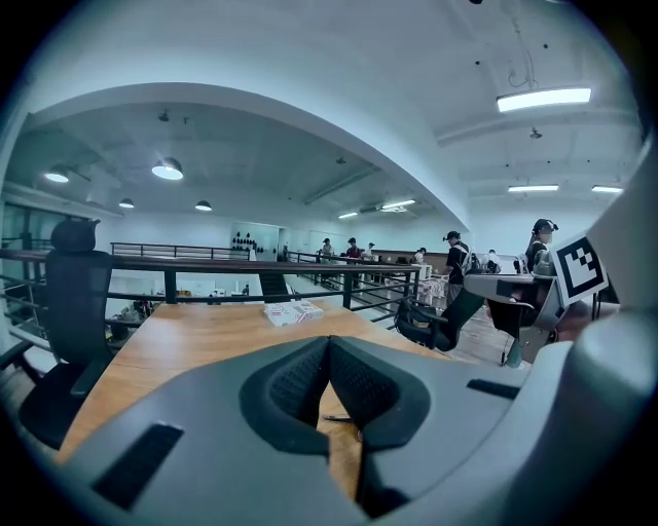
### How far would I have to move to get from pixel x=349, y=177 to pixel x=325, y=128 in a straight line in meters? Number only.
3.94

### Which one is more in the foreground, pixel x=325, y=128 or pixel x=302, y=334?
pixel x=302, y=334

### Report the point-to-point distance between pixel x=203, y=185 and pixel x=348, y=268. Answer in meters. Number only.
6.78

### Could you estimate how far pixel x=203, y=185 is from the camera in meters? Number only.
4.69

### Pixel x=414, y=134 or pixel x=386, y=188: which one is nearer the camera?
pixel x=414, y=134

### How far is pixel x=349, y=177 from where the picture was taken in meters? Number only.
4.72

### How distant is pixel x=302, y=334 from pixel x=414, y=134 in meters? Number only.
3.18

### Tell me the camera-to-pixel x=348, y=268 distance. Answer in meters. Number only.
1.33

